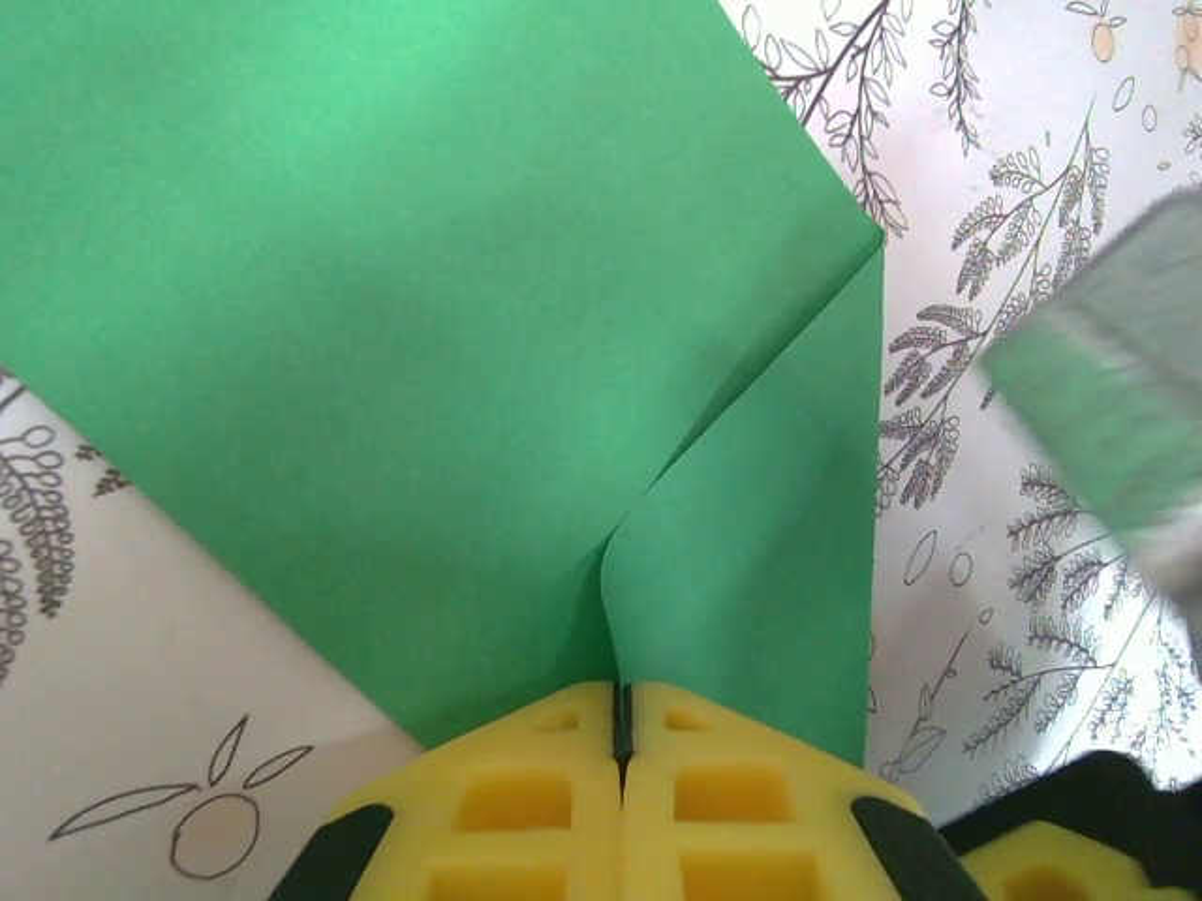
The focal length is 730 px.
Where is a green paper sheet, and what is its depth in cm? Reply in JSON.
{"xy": [395, 282], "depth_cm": 8.3}
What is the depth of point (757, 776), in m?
0.071
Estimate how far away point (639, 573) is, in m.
0.095
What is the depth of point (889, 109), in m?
0.122
